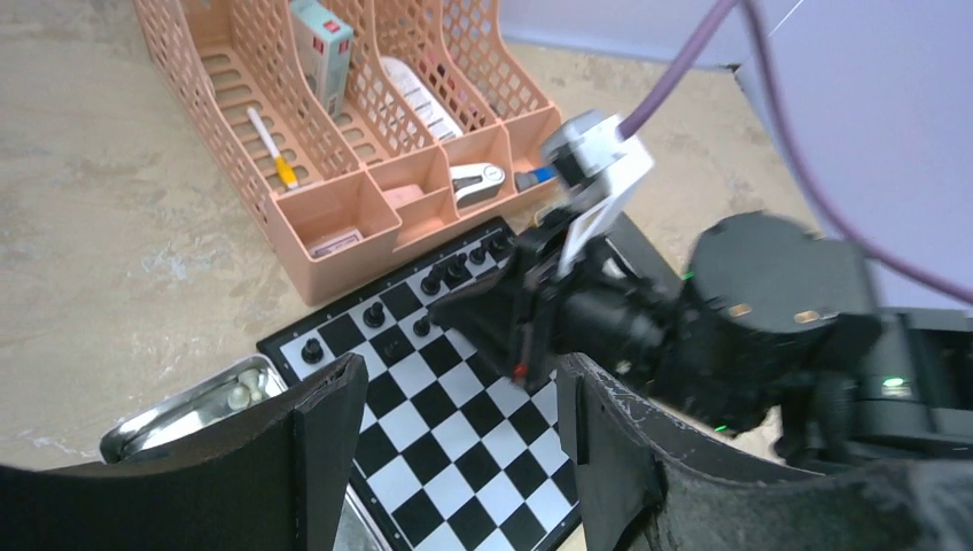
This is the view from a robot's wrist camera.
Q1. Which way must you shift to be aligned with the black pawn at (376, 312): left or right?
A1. left

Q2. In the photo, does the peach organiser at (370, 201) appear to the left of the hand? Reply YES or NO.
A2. YES

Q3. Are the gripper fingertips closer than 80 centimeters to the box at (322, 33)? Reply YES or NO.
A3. YES

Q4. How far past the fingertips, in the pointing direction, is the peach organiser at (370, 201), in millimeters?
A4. 268 millimeters

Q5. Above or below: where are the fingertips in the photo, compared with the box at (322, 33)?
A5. below

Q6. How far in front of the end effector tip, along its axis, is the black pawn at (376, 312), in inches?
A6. 7.4 inches

